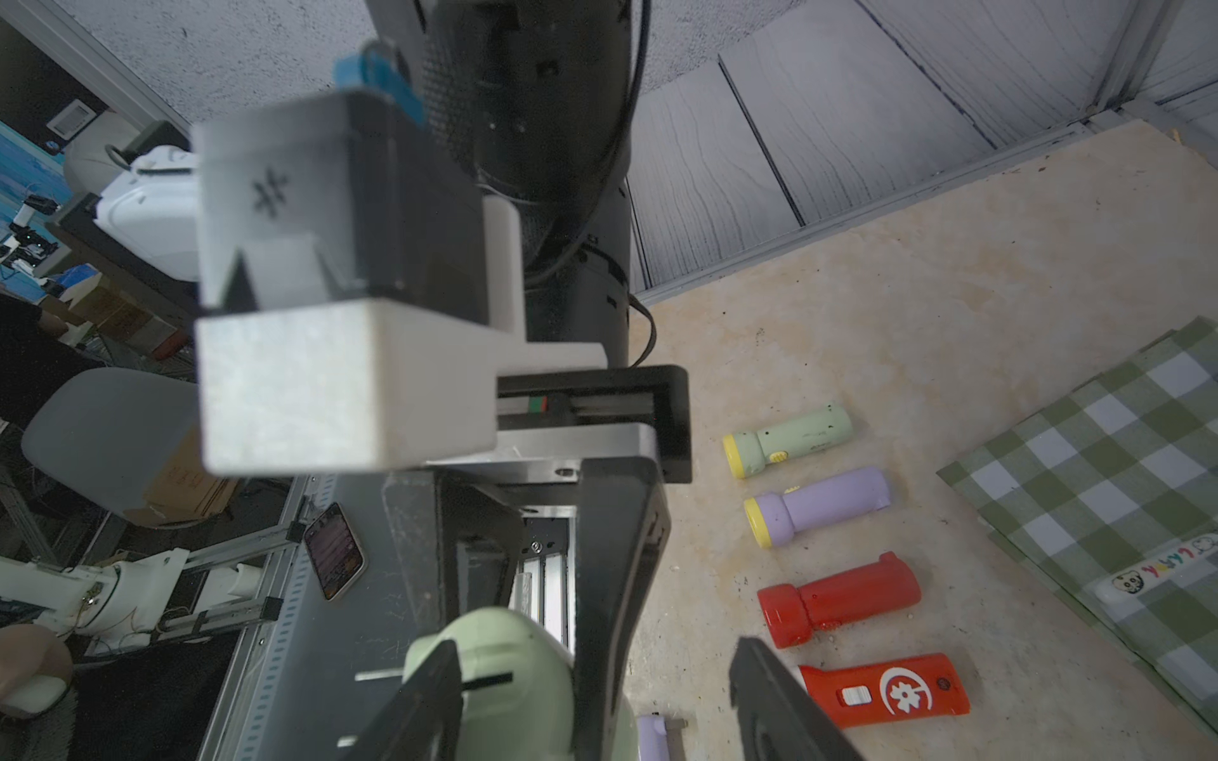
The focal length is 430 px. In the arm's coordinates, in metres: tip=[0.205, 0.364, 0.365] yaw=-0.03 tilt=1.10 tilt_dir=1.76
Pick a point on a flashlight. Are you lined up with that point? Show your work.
Flashlight: at (500, 666)
Spot straight below the gripper: (624, 655)
Gap right in the picture: about -0.023 m
Gap up in the picture: about -0.003 m
Picture right, in the arm's axes = (cos(yaw), sin(yaw)) = (cos(-0.03), sin(-0.03)) = (1.000, -0.030)
Picture up, in the arm's axes = (-sin(yaw), cos(yaw)) = (0.030, 1.000)
Move = gap right * picture right + gap up * picture up = -0.023 * (1.000, -0.030) + (-0.003) * (0.030, 1.000) = (-0.023, -0.002) m
Goal = tip + move = (0.205, 0.364) + (-0.023, -0.002) = (0.182, 0.362) m
Length of the move = sqrt((-0.023)^2 + (-0.002)^2) = 0.023 m
Lined up (within 0.02 m)? 0.023 >= 0.02, so no
